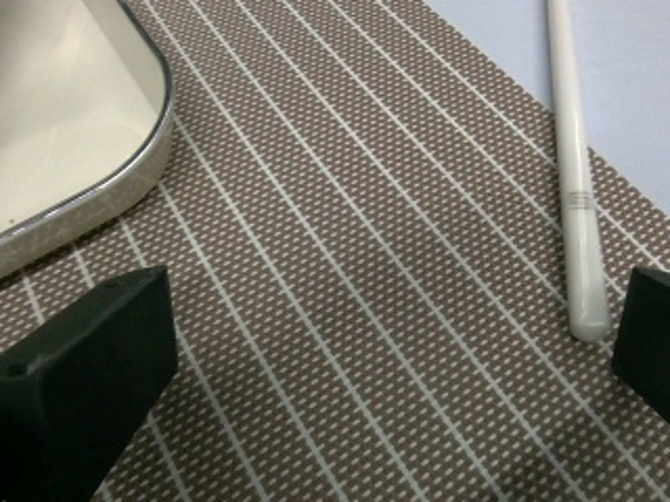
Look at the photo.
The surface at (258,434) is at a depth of 9.4 cm.
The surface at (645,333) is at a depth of 7.7 cm.
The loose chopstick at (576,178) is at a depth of 11.4 cm.
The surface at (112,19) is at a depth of 13.8 cm.
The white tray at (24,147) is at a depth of 12.8 cm.
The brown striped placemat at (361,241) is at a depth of 11.2 cm.
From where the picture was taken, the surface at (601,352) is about 9.7 cm away.
